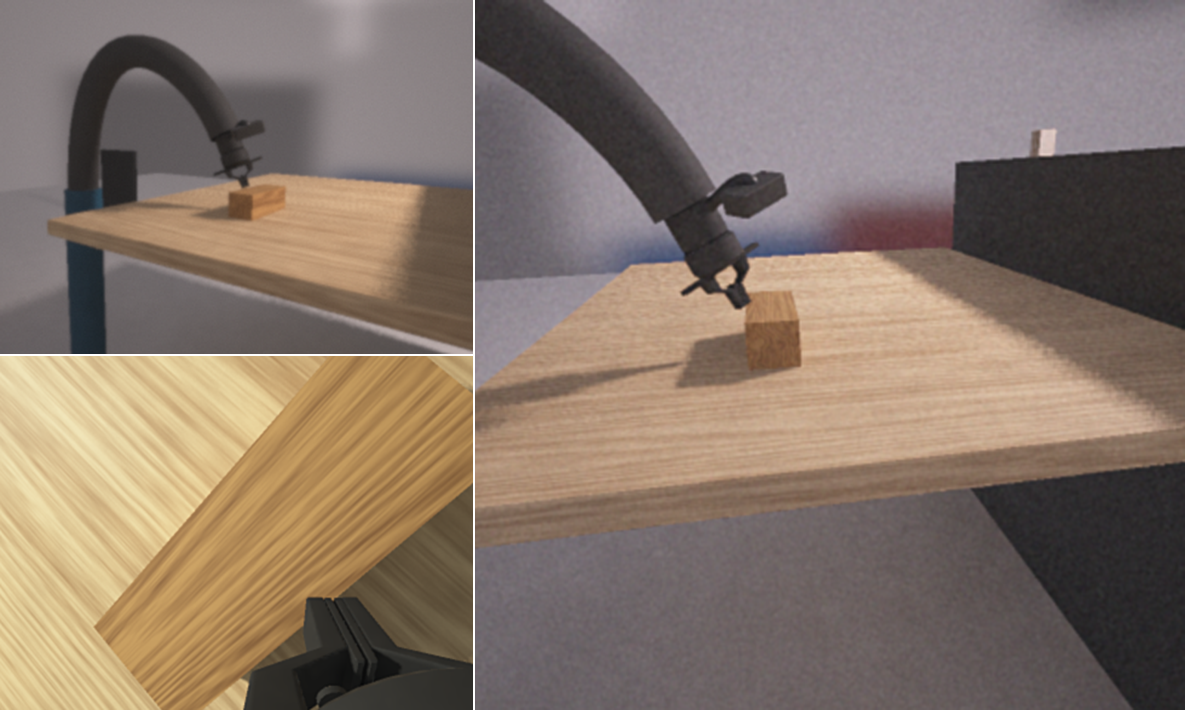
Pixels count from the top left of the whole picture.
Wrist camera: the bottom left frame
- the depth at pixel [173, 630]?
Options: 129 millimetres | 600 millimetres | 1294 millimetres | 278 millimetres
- 129 millimetres
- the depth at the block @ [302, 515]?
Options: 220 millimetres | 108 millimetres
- 108 millimetres
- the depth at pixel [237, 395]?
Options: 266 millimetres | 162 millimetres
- 162 millimetres
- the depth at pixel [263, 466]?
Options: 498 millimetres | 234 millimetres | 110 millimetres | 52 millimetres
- 110 millimetres
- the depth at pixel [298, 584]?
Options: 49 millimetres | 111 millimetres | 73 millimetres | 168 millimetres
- 111 millimetres
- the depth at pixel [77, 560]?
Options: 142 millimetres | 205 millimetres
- 205 millimetres
